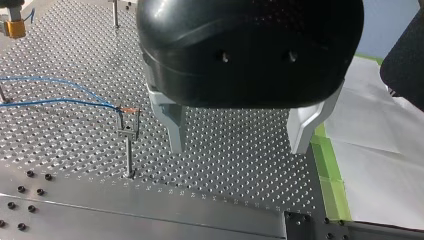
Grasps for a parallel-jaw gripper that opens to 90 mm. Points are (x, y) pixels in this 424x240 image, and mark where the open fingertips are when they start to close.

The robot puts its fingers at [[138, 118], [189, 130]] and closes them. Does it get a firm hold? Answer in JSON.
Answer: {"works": false, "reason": "slips"}

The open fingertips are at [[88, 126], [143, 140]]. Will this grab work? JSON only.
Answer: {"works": false, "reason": "misses"}

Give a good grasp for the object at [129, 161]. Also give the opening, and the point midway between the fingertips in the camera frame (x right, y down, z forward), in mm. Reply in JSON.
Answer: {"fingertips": [[105, 114], [149, 132]], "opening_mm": 74, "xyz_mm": [-132, -5, 461]}

